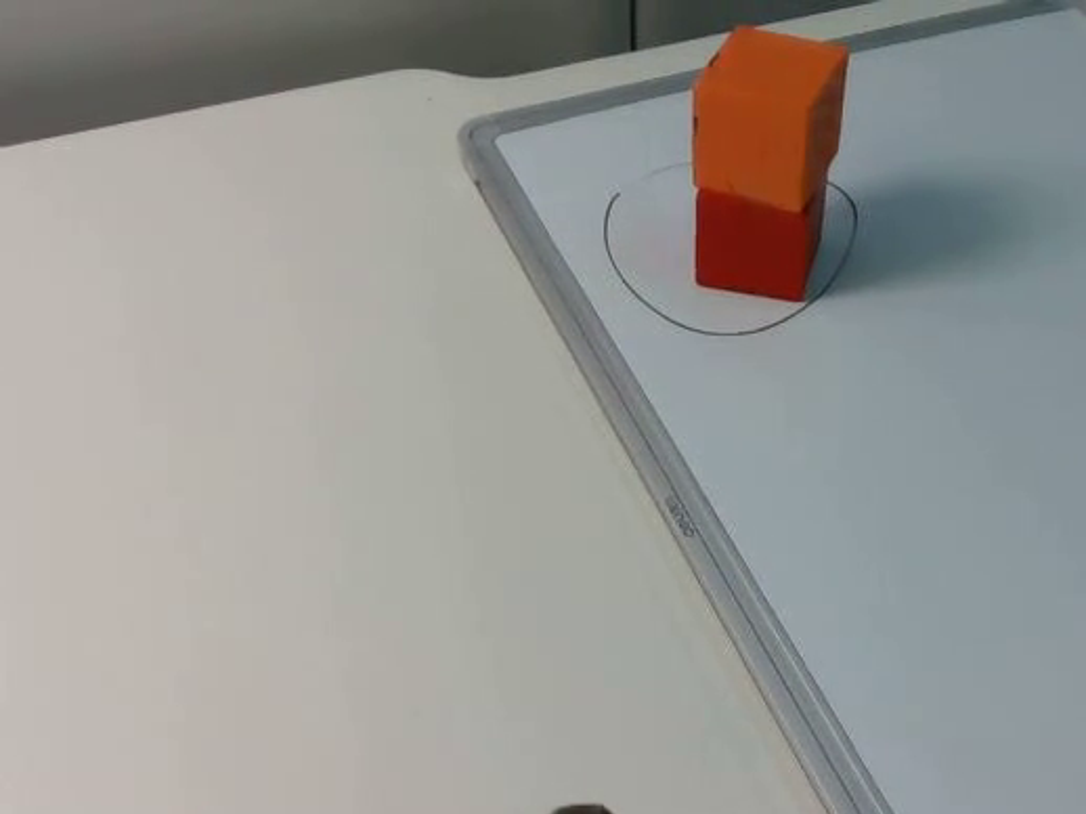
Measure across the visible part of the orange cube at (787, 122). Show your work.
Real size: about 6.4 cm
Edges: (695, 104), (839, 133)
Size in the image = sqrt((839 - 695)^2 + (133 - 104)^2) = 147 px
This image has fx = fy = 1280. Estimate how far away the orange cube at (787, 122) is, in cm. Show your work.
Depth = focal length * real size / size in the image = 1280 * 6.4 / 147 = 55.7 cm
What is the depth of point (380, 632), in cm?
47.4
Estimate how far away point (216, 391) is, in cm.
55.8
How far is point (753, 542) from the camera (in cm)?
49.7
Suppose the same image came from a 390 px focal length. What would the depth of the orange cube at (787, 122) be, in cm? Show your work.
Depth = focal length * real size / size in the image = 390 * 6.4 / 147 = 17.0 cm
